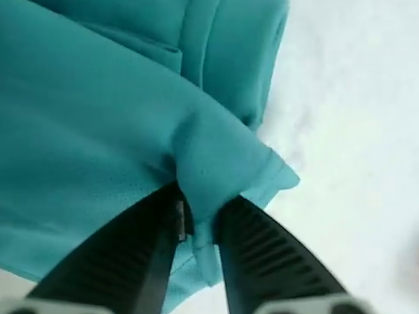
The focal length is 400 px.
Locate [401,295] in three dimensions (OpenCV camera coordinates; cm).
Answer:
(9.0, 6.4, 18.9)

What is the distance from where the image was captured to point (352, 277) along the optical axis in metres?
0.185

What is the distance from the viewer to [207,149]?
0.400ft

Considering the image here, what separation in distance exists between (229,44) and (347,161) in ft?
0.233

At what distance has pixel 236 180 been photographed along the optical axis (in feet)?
0.415

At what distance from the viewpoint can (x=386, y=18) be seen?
12.5 cm

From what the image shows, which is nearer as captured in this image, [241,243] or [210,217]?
[241,243]

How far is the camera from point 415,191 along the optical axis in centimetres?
15.9

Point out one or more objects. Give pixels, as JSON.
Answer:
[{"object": "folded teal fabric shirt", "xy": [61, 108]}]

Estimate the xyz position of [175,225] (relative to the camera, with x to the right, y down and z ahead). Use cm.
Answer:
(-1.0, 2.0, 12.0)

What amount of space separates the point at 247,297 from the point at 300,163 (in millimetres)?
80

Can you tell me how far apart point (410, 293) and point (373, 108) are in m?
0.099

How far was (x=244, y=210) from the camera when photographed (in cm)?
11.9

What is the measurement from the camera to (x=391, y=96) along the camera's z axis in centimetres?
13.8

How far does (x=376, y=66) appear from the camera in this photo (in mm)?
133

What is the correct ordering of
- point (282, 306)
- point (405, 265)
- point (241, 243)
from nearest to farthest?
point (282, 306), point (241, 243), point (405, 265)

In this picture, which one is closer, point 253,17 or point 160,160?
point 253,17

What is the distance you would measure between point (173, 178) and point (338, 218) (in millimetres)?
76
